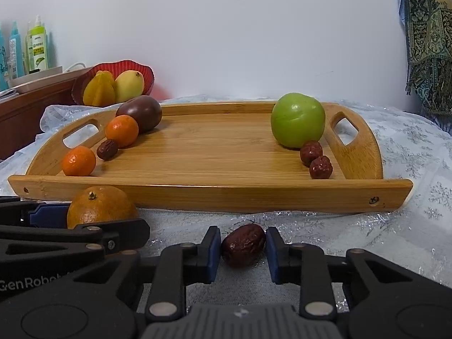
If the robot picked up the tray located at (210, 157), which way would it have to carry it in the image to reach the wrinkled date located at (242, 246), down or up?
=> down
Horizontal direction for moving the tray located at (210, 157) to the apple? (left/right)
=> right
Would you say the wrinkled date is farther from the viewer than the tray located at (210, 157), or closer to the viewer?
=> closer
Taking the wrinkled date as the reference, is the apple farther or closer from the camera's point of view?
=> farther
